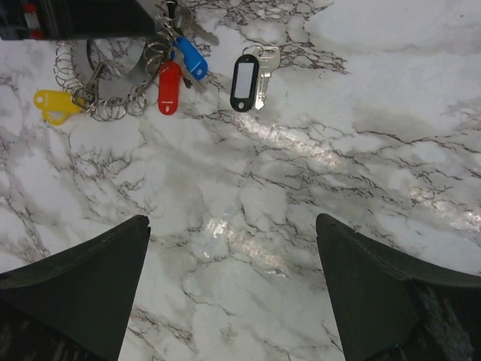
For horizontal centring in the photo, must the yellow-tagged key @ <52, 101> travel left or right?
right
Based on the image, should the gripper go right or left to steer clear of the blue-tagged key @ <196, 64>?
right
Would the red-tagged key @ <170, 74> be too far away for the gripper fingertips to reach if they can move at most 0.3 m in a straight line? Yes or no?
no
